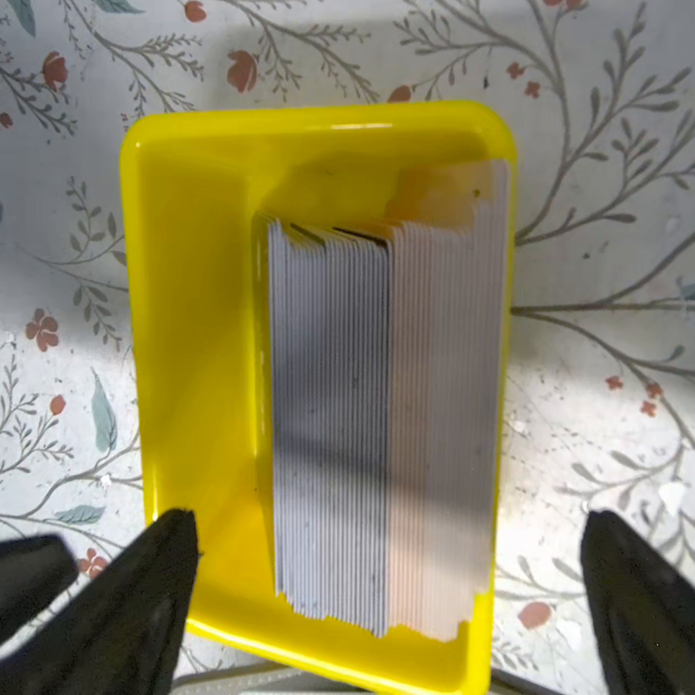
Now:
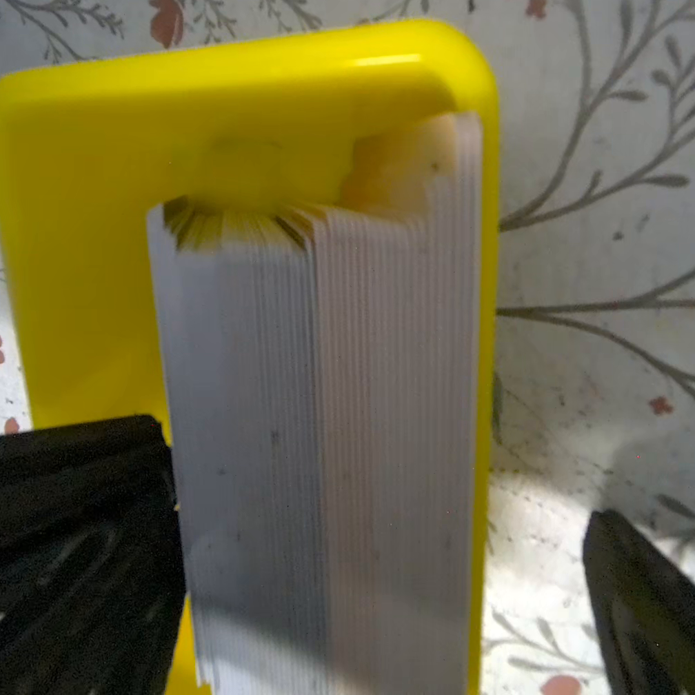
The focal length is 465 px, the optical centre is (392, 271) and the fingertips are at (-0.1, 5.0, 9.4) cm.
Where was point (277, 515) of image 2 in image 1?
[352, 441]
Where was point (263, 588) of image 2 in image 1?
[330, 500]
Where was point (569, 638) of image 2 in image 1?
[542, 571]
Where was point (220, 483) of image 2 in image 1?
[310, 419]
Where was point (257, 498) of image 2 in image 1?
[332, 430]
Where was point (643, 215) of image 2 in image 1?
[604, 241]
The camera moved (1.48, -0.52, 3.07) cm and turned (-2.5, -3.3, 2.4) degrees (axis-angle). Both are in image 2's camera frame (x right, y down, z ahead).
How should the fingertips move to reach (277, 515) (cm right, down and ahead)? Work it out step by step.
Match in image 1: (352, 441)
Lens distortion: small
Corrected for the turn = (352, 441) rotated by (2.5, 3.3, -2.4) degrees = (386, 419)
Disparity in x = 386 - 277 = 109 px
Pixels from centre = 386 - 392 = -6 px
Depth = (focal length * move right - pixels from centre * move ahead) / disparity = (465 * 1.48 - (-6) * 3.07) / 109 = (688.2 - (-18.42)) / 109 = 706.62 / 109 = 6.5 cm
Right of the camera ≈ -1.6 cm
Down from the camera ≈ 3.2 cm
Offset = (right, down, depth) - fingertips = (-1.6, 3.2, 6.5) - (-0.1, 5.0, 9.4) = (-1.5, -1.8, -2.9) cm
Between the fingers? no
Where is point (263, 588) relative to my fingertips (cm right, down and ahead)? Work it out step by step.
Match in image 1: (330, 500)
Lens distortion: small
Corrected for the turn = (330, 500) rotated by (2.5, 3.3, -2.4) degrees = (367, 476)
Disparity in y = 476 - 588 = -112 px
Pixels from centre = 476 - 271 = 205 px
Depth = (focal length * move down - pixels from centre * move ahead) / disparity = (465 * (-0.52) - 205 * 3.07) / (-112) = (-241.8 - 629.35) / (-112) = -871.15 / (-112) = 7.8 cm
Right of the camera ≈ -2.2 cm
Down from the camera ≈ 5.0 cm
Offset = (right, down, depth) - fingertips = (-2.2, 5.0, 7.8) - (-0.1, 5.0, 9.4) = (-2.1, 0.0, -1.6) cm
Between the fingers? maybe
